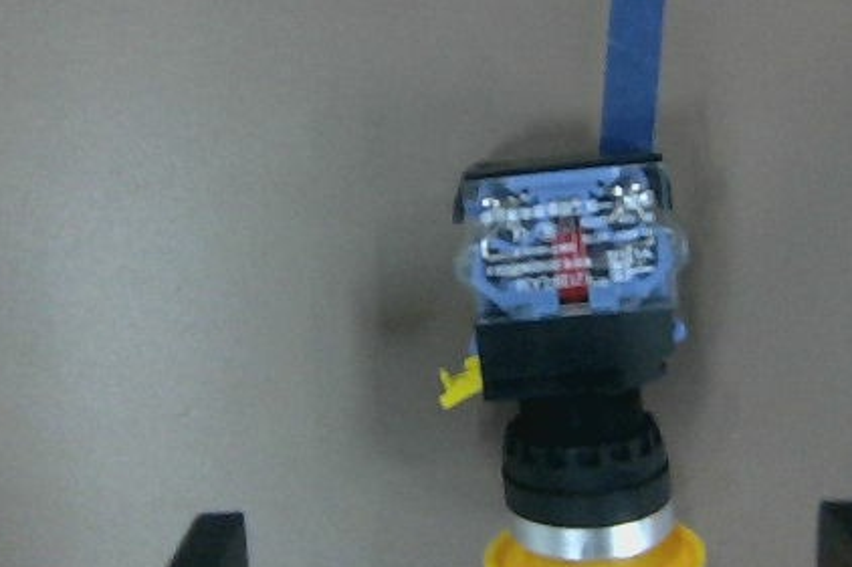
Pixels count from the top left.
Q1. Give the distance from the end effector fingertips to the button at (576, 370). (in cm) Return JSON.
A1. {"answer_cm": 3}

